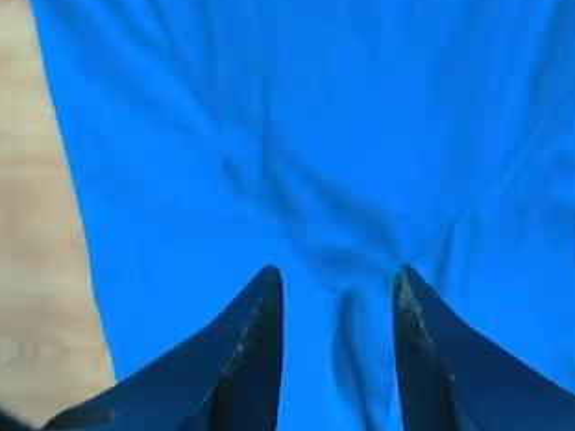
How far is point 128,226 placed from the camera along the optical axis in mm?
333

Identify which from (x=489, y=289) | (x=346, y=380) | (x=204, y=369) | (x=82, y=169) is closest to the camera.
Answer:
(x=204, y=369)

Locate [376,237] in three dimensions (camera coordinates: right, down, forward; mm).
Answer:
(35, 9, 280)

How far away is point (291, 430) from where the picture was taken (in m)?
0.329

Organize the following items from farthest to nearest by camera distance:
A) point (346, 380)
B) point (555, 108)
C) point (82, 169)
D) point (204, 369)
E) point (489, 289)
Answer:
1. point (82, 169)
2. point (346, 380)
3. point (489, 289)
4. point (555, 108)
5. point (204, 369)

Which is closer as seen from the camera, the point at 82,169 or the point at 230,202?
the point at 230,202

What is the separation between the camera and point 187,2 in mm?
290

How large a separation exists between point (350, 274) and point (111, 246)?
11.8 cm

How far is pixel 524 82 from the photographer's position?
0.801ft

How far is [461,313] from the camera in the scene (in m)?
0.275

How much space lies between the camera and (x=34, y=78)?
0.342 metres

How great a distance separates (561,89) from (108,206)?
0.669 ft

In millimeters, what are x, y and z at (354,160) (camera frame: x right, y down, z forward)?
(26, -21, 275)

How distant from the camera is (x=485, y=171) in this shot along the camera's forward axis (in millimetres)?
258

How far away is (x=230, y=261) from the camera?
0.315m

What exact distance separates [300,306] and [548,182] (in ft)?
0.373

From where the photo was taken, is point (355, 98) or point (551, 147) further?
point (355, 98)

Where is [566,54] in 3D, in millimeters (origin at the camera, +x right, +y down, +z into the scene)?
(96, -55, 238)

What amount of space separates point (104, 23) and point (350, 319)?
163 millimetres

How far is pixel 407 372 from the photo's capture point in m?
0.113

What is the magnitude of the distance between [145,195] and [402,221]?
0.119m

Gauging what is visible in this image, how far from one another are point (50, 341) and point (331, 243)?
0.177 metres
